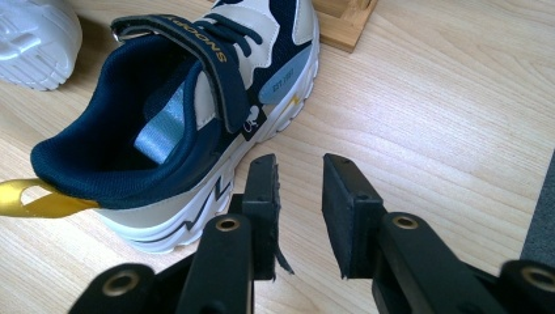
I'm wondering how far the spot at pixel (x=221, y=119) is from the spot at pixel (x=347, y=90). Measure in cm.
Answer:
12.0 centimeters
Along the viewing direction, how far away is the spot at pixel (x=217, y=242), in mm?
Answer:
It's about 64 millimeters away.
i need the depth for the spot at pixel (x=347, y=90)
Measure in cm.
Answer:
The spot at pixel (x=347, y=90) sits about 22.7 centimeters away.
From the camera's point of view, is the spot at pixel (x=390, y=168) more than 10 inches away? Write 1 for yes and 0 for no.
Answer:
0
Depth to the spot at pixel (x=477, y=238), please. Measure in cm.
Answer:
About 19.0 centimeters.
